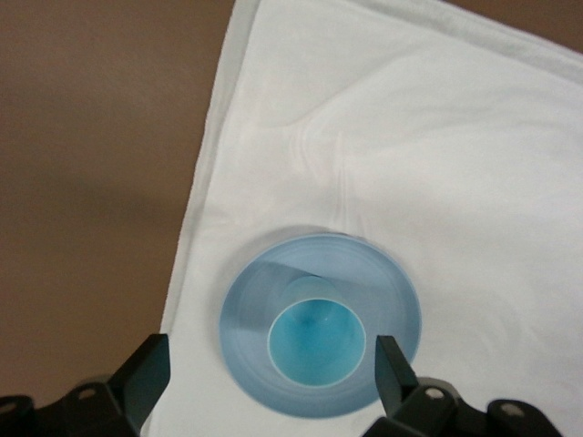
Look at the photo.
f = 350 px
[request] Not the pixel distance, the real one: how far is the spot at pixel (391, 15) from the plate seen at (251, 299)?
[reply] 29.0 cm
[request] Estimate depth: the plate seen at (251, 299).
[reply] 34.9 cm
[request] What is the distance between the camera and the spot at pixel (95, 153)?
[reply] 31.8 cm
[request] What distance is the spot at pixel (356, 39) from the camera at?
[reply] 30.8 cm
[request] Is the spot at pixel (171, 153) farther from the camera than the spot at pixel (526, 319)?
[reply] no
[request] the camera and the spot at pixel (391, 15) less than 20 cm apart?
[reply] no
